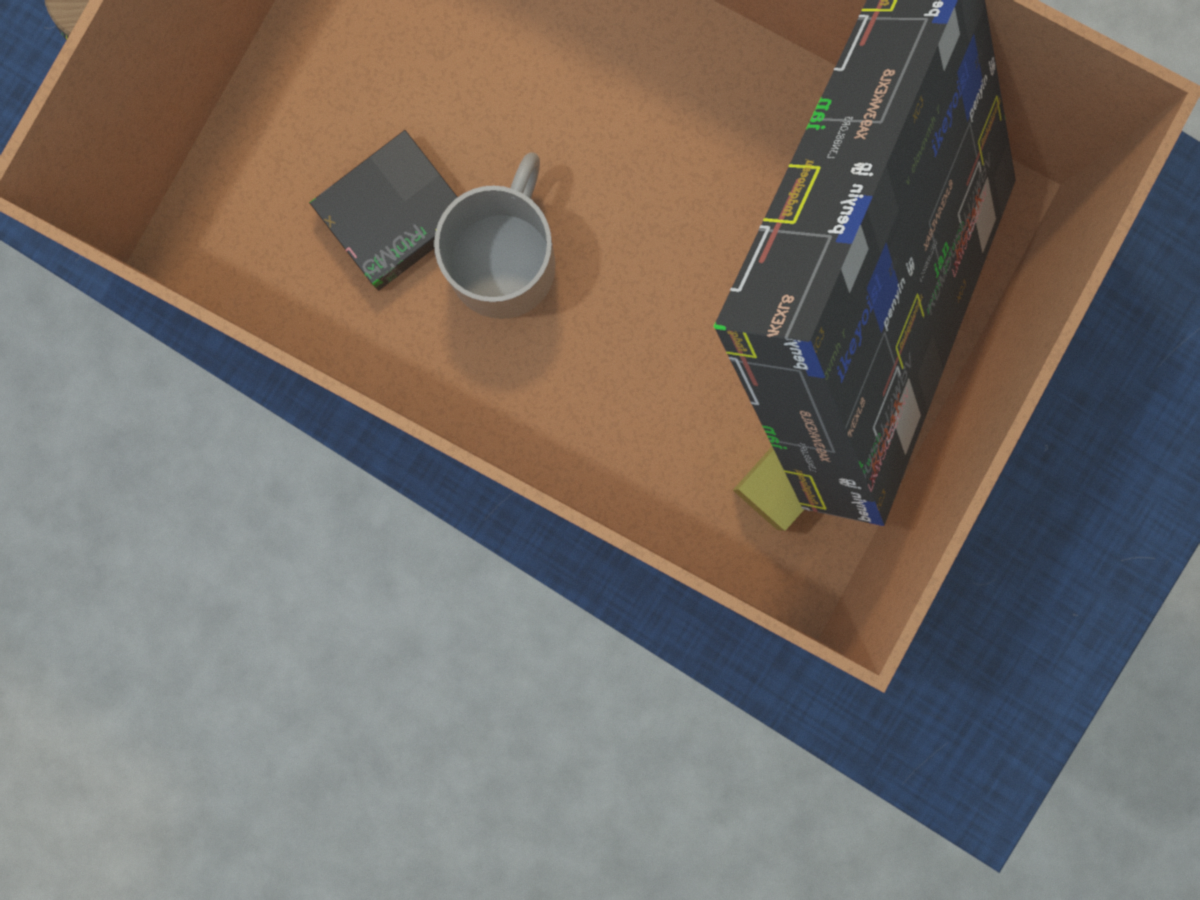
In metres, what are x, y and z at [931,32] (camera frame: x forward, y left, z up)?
(0.749, -0.187, 0.236)

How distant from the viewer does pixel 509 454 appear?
0.984 meters

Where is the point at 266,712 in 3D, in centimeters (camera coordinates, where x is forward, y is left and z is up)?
(182.2, 45.9, -36.1)

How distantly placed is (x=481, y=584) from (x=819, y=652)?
111.1 cm

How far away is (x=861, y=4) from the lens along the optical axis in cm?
88.3

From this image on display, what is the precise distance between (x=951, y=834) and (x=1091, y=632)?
181 mm

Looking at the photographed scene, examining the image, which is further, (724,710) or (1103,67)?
(724,710)

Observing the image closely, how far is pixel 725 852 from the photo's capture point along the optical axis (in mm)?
1811

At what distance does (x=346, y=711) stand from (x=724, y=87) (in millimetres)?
1130

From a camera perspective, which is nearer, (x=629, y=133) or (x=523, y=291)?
(x=523, y=291)

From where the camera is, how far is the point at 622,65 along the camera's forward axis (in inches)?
39.29

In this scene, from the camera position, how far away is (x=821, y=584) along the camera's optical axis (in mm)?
978

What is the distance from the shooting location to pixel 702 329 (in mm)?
988

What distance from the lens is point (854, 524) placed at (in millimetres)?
980

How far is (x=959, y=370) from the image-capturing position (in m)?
0.986

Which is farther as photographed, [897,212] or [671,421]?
[671,421]

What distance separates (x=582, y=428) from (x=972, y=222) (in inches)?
12.35

